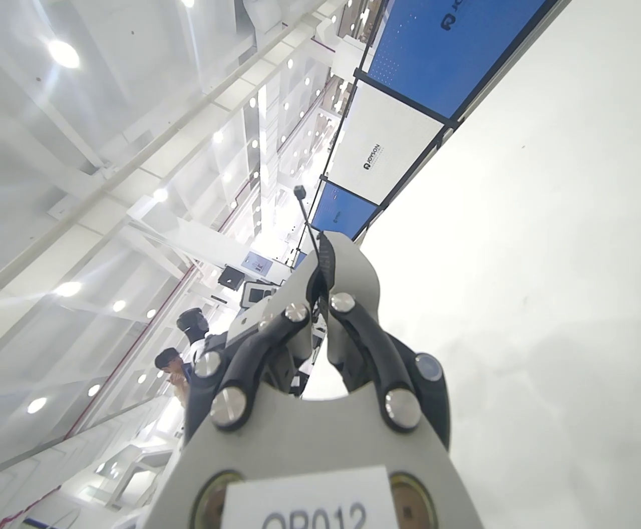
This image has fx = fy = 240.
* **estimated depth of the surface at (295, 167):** 919 cm
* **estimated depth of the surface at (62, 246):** 474 cm
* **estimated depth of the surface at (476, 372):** 17 cm
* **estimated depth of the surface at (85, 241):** 488 cm
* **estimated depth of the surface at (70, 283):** 494 cm
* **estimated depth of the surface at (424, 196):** 45 cm
